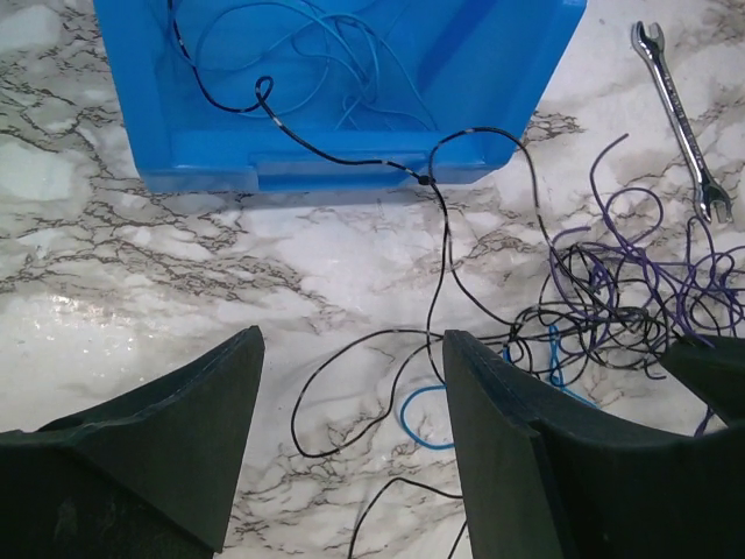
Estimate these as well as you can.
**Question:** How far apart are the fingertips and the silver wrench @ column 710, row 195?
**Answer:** 30.4cm

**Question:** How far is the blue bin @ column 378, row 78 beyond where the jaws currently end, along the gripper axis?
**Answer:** 15.9cm

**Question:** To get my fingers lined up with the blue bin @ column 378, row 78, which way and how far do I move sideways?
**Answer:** 0.8cm to the right

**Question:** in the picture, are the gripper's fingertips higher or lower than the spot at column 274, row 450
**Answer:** higher

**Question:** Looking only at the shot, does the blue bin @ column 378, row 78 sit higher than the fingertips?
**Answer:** yes

